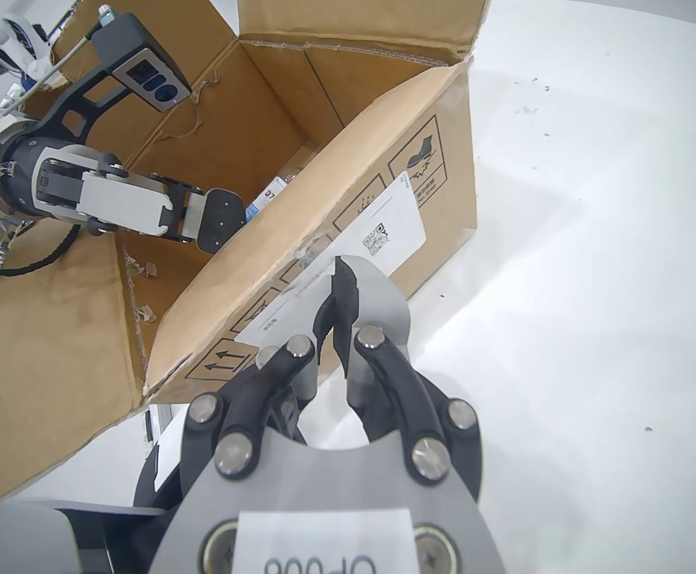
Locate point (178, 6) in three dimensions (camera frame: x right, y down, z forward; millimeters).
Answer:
(-167, -281, 242)

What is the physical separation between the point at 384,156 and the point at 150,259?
0.764 ft

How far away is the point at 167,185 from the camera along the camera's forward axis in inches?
8.35

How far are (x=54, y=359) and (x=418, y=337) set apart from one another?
0.263 metres

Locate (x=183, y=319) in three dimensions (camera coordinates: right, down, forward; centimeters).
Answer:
(-9.9, 2.7, 16.4)

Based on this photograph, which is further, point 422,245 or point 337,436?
point 337,436

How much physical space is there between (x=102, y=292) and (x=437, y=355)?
268 mm

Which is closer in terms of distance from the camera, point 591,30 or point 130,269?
point 130,269

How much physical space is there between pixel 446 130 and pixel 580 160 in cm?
18.7

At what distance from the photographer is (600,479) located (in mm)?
149

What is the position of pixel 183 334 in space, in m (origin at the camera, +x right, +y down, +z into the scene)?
(-0.091, 0.033, 0.150)

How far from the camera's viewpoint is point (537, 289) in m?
0.203

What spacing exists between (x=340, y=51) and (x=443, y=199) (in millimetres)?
128

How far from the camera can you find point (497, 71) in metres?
0.288

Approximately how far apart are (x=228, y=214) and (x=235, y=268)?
10.0cm

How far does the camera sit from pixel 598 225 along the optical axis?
0.644 feet

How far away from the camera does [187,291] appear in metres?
0.196

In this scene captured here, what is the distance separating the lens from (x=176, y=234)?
0.222 meters

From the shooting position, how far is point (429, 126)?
122 mm

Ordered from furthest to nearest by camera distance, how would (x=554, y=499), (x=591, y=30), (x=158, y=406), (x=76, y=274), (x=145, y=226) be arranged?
(x=158, y=406) > (x=591, y=30) > (x=76, y=274) > (x=554, y=499) > (x=145, y=226)

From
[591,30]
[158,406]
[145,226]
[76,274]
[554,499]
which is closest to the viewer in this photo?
[145,226]

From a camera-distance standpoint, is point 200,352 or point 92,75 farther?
point 92,75

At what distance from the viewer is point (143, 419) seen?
3.883 ft
